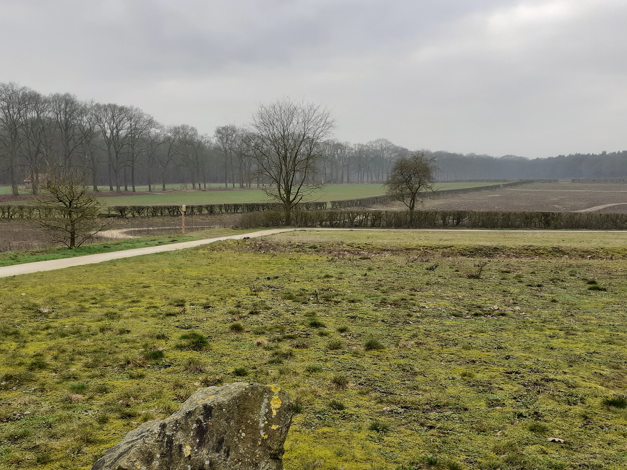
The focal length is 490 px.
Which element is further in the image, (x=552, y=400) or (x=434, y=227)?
(x=434, y=227)

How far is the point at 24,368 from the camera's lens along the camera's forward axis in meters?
6.48

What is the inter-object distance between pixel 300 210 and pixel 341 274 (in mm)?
23507

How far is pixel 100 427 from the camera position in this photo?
487cm

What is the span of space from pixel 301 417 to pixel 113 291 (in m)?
8.00

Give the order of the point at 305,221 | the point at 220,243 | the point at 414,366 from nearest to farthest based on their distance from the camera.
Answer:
the point at 414,366 → the point at 220,243 → the point at 305,221

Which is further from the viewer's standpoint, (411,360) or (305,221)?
(305,221)

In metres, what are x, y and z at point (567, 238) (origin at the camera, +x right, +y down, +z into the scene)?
(14.52, 0.22, 29.21)

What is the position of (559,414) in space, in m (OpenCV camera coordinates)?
(2.73, 2.01, 5.57)

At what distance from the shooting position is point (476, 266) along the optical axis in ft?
56.1

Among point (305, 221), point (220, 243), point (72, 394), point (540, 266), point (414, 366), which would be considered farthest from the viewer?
point (305, 221)

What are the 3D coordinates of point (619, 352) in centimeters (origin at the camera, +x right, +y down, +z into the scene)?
(468, 181, 777)

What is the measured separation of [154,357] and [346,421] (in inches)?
128

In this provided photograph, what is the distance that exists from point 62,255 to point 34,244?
25.8 ft

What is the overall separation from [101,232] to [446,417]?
31448 mm

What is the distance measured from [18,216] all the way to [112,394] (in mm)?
39481

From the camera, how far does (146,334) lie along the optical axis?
8.22m

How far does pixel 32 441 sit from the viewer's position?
455 centimetres

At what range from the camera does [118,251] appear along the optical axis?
20.3 meters

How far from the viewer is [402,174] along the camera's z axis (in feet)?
137

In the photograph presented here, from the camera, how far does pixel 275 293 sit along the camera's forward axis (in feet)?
39.7

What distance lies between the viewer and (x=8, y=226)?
34226mm

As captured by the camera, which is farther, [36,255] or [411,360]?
[36,255]
